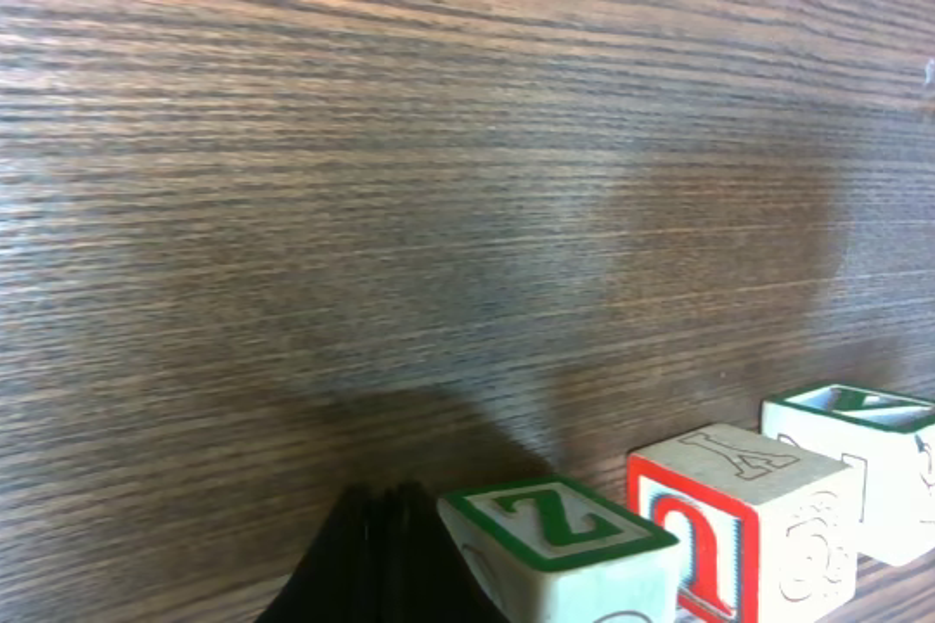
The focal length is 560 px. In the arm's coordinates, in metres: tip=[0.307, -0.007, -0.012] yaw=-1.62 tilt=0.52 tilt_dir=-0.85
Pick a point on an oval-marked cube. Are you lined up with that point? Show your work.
Oval-marked cube: at (871, 426)
Spot straight below the gripper: (370, 499)
Offset right in the picture ≈ 0.110 m
Offset up in the picture ≈ 0.006 m
Picture right, in the arm's axes = (cos(yaw), sin(yaw)) = (cos(-1.62), sin(-1.62)) = (-0.049, -0.999)
Picture up, in the arm's axes = (-sin(yaw), cos(yaw)) = (0.999, -0.049)
Move = offset right × picture right + offset up × picture up = 0.110 × (-0.049, -0.999) + 0.006 × (0.999, -0.049) = (0.001, -0.110) m
New position = tip + move = (0.307, -0.007) + (0.001, -0.110) = (0.308, -0.117) m
Distance to move = √(0.001² + (-0.110)²) = 0.110 m
Lined up (within 0.02 m)? 0.110 ≥ 0.02, so no
